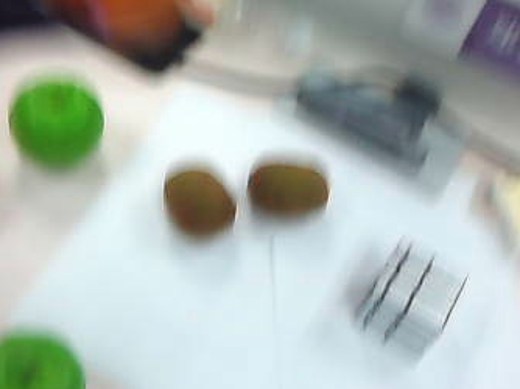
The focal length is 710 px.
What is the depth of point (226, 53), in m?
0.75
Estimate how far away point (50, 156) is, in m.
0.59
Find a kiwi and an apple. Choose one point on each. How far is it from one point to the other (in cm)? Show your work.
Kiwi: pixel (200, 204), depth ~ 57.3 cm
Apple: pixel (24, 383), depth ~ 44.8 cm
Offset in the image plane ~ 15.0 cm
Depth offset = 57.3 - 44.8 = 12.5 cm
Distance = sqrt(offset in the image plane**2 + depth offset**2) = sqrt(15.0**2 + 12.5**2) = 19.5 cm
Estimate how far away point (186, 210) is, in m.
0.58
